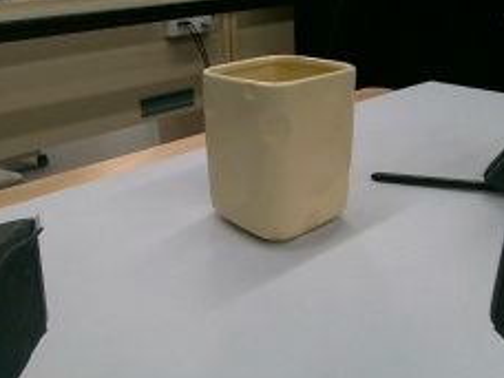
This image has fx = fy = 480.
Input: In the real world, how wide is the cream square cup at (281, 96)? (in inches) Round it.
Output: Approximately 4 in.
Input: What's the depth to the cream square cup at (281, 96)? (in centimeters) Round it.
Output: 28 cm or so.
